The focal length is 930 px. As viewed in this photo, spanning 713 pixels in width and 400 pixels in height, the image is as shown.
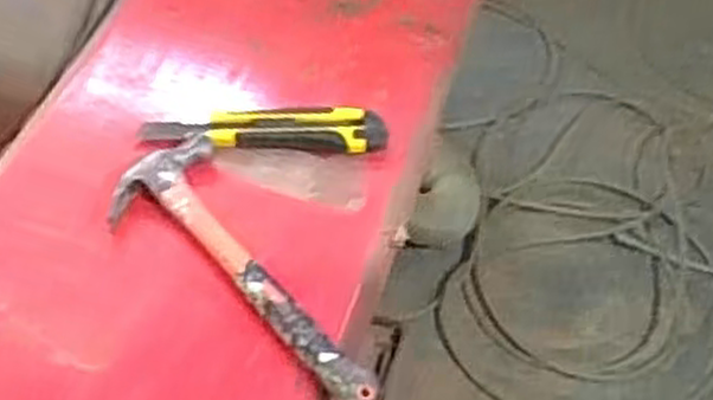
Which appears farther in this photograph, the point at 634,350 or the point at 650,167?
the point at 650,167

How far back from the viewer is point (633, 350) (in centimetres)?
172.4

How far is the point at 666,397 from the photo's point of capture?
1.71 metres

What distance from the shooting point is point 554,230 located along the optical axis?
187.8 centimetres

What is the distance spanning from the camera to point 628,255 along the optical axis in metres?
1.84

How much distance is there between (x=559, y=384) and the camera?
5.504 ft

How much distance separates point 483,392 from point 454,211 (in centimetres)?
37.8

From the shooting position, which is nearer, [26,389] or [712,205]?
[26,389]

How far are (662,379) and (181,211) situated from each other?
4.212 ft

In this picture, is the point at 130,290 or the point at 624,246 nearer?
the point at 130,290

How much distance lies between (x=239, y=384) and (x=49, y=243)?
0.18 meters

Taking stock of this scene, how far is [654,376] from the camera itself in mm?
1702

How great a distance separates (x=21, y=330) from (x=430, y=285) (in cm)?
120.4

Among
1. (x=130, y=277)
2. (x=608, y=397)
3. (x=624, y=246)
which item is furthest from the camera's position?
(x=624, y=246)

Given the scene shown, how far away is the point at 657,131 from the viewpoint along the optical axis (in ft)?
6.72

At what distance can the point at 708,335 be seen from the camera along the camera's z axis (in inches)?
69.41

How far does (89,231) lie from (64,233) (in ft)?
0.06

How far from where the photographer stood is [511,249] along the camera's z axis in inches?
72.43

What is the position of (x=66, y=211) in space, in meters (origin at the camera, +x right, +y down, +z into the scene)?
(-0.220, 0.009, 0.702)

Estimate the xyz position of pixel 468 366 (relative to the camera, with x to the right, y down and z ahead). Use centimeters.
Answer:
(20.1, 29.9, 166.6)

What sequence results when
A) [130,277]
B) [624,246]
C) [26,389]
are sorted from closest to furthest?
1. [26,389]
2. [130,277]
3. [624,246]

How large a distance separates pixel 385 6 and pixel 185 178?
278 mm

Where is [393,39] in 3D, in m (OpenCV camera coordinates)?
(0.033, -0.143, 0.833)
